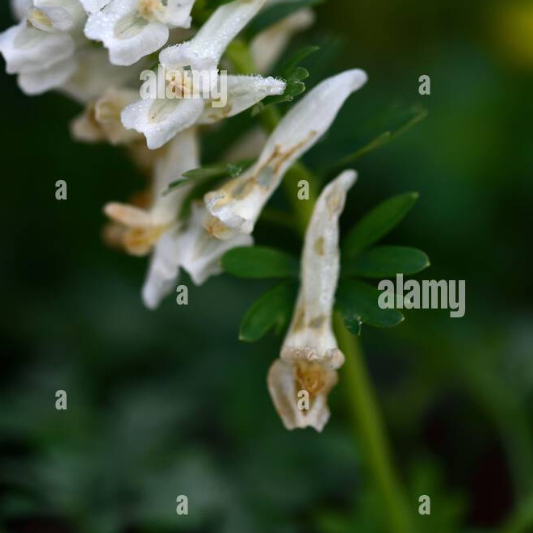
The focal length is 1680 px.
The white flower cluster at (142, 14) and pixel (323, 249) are 1.0 in apart.
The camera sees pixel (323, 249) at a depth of 5.5 in.
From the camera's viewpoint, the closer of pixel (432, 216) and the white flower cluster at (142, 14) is the white flower cluster at (142, 14).
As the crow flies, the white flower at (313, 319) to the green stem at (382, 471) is 0.8 in.
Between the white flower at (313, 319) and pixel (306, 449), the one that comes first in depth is the white flower at (313, 319).
